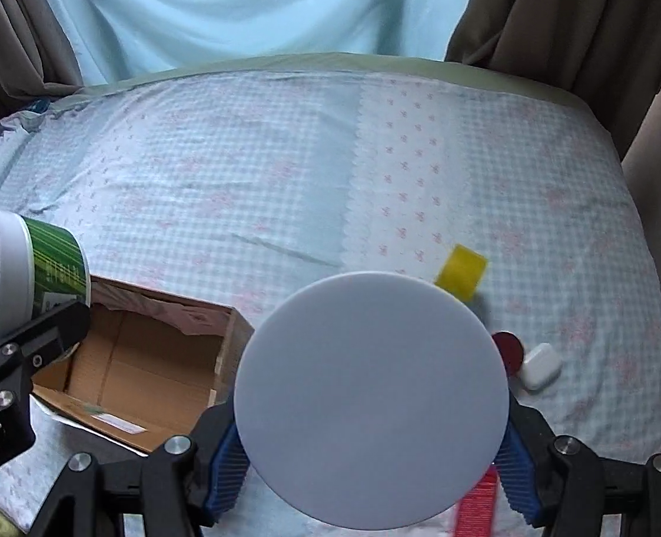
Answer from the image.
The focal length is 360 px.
farthest of the point at <578, 419> and the point at <220, 189>:
the point at <220, 189>
more distant of the point at <438, 344> / the point at <274, 152>:
the point at <274, 152>
the point at <294, 192> or the point at <178, 66> farther away:
the point at <178, 66>
the point at <265, 289> depth:
462 mm
direct distance the point at <265, 289>–the point at <578, 419>:
430 mm
